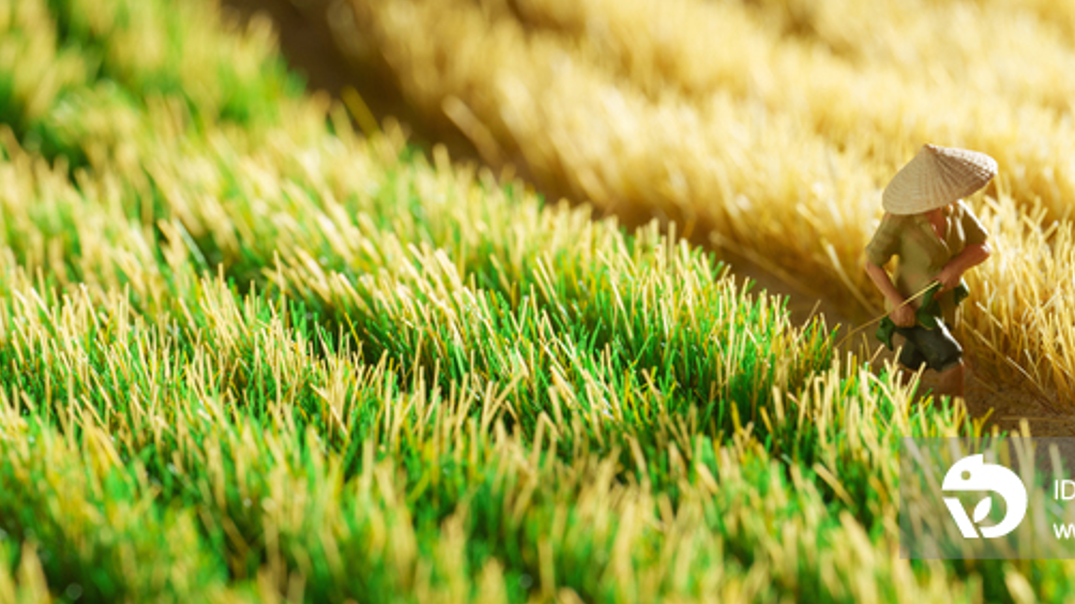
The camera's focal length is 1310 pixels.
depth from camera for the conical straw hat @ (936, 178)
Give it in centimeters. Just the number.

11.3

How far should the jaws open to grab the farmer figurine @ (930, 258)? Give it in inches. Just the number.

0.4

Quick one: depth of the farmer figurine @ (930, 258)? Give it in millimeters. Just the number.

118

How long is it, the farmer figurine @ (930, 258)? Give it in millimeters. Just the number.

22

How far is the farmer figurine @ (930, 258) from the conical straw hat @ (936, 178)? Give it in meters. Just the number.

0.009

